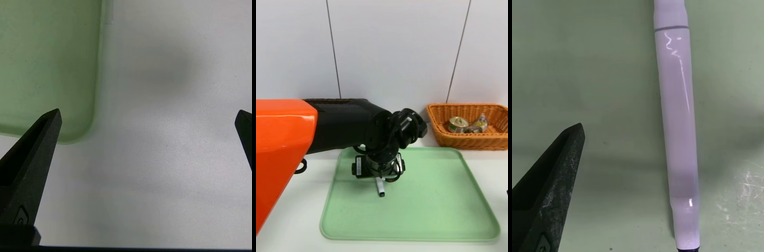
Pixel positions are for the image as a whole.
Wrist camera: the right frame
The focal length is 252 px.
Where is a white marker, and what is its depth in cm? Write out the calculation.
Location: (678, 117)
Endpoints: (663, 128), (695, 126)
Apparent size = sqrt((695 - 663)^2 + (128 - 126)^2) = 32 px
Physical size ≈ 1.6 cm
Depth = focal length * physical size / apparent size = 252 * 1.6 / 32 = 12.6 cm
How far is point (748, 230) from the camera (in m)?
0.148
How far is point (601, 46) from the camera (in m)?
0.128
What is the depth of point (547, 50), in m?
0.128
